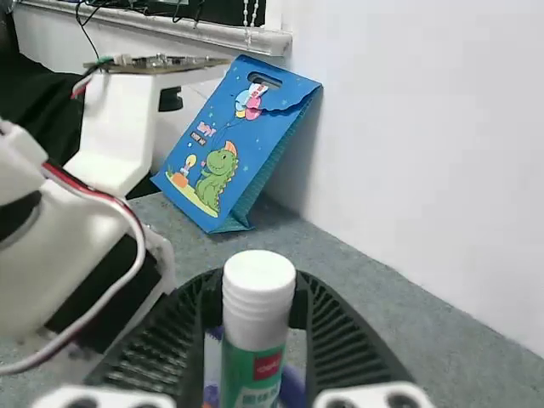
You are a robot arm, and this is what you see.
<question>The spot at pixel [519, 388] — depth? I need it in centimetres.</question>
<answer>36.9 centimetres</answer>
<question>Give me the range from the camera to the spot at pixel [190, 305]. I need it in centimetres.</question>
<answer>10.4 centimetres</answer>
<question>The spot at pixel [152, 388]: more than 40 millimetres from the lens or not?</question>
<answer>yes</answer>
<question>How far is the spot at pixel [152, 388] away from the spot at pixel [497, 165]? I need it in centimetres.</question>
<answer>41.6 centimetres</answer>
